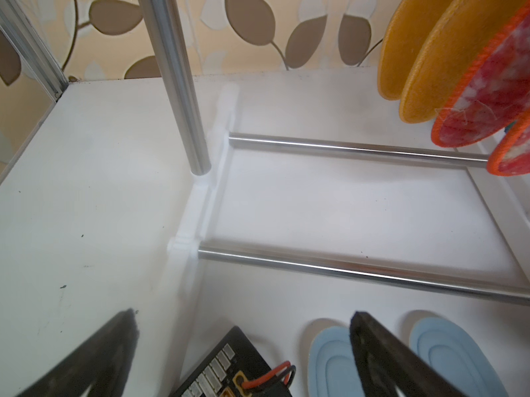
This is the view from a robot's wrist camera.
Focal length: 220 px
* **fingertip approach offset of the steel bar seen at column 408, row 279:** 0.091m.
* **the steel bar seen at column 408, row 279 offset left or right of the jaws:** Right by 0.155m.
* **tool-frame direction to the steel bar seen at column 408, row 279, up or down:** Down.
